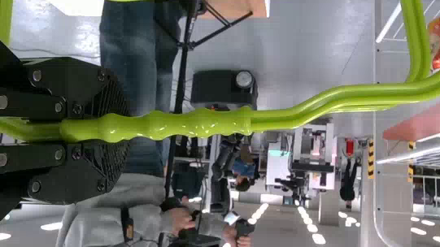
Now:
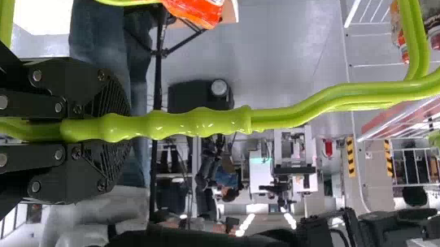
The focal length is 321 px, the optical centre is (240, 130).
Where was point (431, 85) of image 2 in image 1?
moved
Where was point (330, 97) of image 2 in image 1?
moved
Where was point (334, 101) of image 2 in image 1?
moved
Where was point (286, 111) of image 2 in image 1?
moved
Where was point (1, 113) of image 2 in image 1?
on the gripper
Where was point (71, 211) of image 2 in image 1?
hidden
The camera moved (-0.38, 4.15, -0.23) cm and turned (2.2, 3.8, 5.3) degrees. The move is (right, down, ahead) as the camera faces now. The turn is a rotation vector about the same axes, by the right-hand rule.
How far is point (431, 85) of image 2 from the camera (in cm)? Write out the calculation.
Same point in image 1: it moved, so can't triangulate
Depth by eye ≈ 17.4 cm
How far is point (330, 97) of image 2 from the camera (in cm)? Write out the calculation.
Same point in image 1: it moved, so can't triangulate
Depth by eye ≈ 18.4 cm
